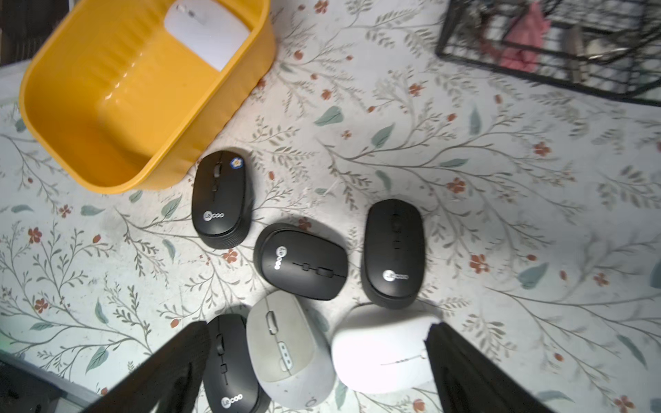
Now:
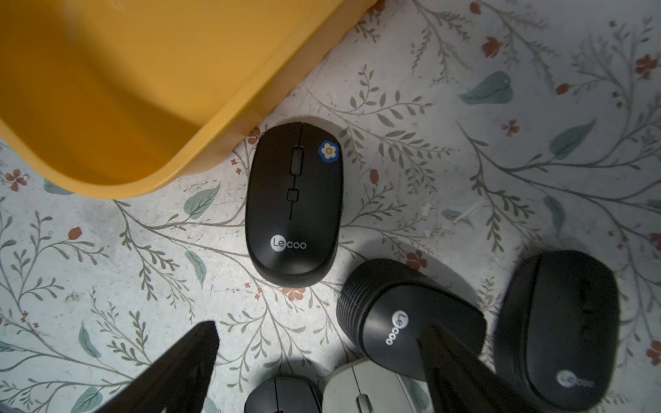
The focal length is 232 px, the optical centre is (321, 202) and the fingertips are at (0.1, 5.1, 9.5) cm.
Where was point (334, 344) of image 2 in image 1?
[259, 290]
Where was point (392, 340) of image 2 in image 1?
[279, 265]
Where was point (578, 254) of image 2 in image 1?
[396, 200]
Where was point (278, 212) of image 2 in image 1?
[207, 198]
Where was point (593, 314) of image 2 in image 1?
[401, 232]
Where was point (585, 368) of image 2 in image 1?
[400, 267]
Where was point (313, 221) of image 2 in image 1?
[227, 200]
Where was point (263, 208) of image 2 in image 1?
[199, 198]
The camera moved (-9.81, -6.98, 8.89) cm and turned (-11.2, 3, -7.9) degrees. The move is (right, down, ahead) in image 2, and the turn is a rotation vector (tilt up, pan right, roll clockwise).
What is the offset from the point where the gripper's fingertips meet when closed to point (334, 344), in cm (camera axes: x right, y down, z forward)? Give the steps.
Match in image 1: (259, 290)
Lens distortion: small
Without the rotation = (259, 290) rotated by (11.2, -3, 7.9) degrees = (241, 233)
Disparity in y = 233 - 344 = -111 px
Pixels from centre = 233 - 202 = 31 px
Depth = (focal length * move down - pixels from centre * move ahead) / disparity = (232 * (-6.98) - 31 * 8.89) / (-111) = (-1619.36 - 275.59) / (-111) = -1894.95 / (-111) = 17.1 cm
Right of the camera: about 1.0 cm
Down from the camera: about 9.8 cm
From the fingertips = (right, down, depth) - fingertips = (1.0, 9.8, 17.1) - (0.1, 5.1, 9.5) = (0.9, 4.7, 7.6) cm
Between the fingers? no
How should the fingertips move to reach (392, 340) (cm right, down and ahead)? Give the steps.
Match in image 1: (279, 265)
Lens distortion: small
Without the rotation = (279, 265) rotated by (11.2, -3, 7.9) degrees = (263, 212)
Disparity in x = 263 - 392 = -129 px
Pixels from centre = 263 - 321 = -58 px
Depth = (focal length * move right - pixels from centre * move ahead) / disparity = (232 * (-9.81) - (-58) * 8.89) / (-129) = (-2275.92 - (-515.62)) / (-129) = -1760.3 / (-129) = 13.6 cm
Right of the camera: about 4.2 cm
Down from the camera: about 7.5 cm
From the fingertips = (right, down, depth) - fingertips = (4.2, 7.5, 13.6) - (0.1, 5.1, 9.5) = (4.1, 2.4, 4.1) cm
Between the fingers? no
